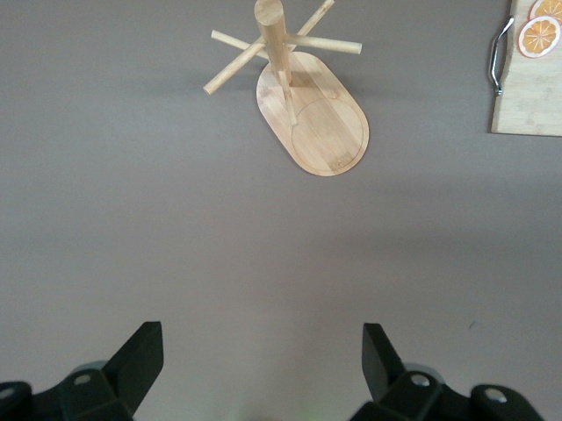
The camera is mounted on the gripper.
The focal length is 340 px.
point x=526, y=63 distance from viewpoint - 53.3 cm.
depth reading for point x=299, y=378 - 67.1 cm.
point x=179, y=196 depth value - 61.2 cm.
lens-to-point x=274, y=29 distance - 29.6 cm.
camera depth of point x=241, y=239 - 62.3 cm.
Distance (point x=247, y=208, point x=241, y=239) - 6.0 cm.
